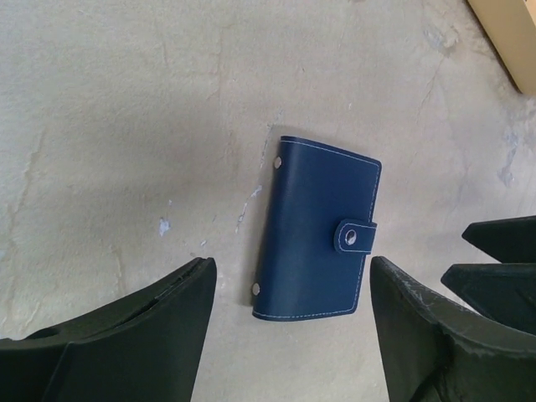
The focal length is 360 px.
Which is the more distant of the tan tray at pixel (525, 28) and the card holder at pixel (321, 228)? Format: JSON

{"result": "tan tray"}

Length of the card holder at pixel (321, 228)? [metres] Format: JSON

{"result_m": 0.105}

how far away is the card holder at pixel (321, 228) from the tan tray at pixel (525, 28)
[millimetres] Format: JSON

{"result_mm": 239}

